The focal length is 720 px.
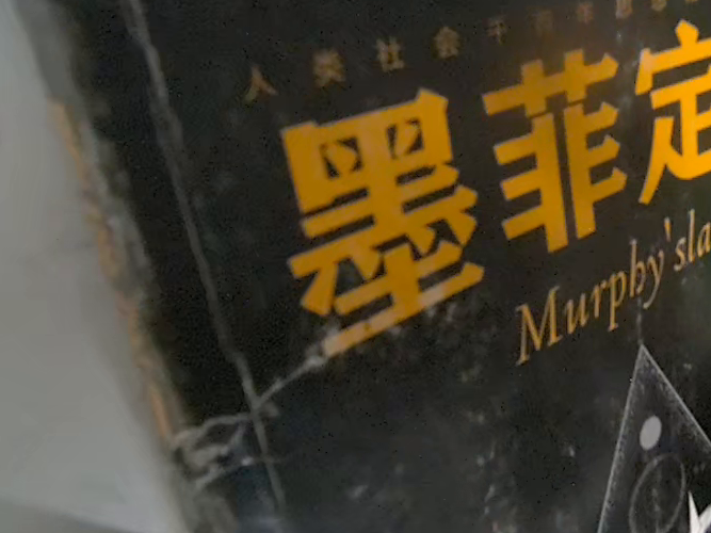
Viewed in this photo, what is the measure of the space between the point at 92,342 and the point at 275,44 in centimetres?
4.0

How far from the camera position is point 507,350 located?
0.106 meters

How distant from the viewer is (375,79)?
8.7 cm

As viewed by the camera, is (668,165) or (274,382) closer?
(274,382)

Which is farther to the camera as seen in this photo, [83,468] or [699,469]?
[699,469]

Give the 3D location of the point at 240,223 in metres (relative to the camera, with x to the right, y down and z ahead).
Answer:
(-0.011, -0.005, 0.085)

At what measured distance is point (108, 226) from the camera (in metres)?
0.081

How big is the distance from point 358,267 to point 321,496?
0.027 metres

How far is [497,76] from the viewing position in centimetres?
9.4

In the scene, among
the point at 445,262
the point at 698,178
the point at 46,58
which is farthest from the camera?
the point at 698,178

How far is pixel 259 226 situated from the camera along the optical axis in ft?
0.281

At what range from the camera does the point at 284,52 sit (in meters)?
0.082

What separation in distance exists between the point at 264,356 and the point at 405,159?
27 mm

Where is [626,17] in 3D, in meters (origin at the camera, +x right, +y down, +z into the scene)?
(0.040, -0.035, 0.101)

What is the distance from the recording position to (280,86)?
8.3cm

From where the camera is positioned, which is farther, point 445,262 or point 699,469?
point 699,469

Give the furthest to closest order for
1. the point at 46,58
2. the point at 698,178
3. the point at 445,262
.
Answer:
the point at 698,178 > the point at 445,262 > the point at 46,58

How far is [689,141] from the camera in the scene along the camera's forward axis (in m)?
0.115

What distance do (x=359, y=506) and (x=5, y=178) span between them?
0.053 metres

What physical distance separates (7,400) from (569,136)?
7.4 cm

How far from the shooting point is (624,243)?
112mm

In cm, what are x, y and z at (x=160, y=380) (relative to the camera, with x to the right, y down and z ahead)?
(-1.9, 1.1, 8.7)

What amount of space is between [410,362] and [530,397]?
0.023 metres
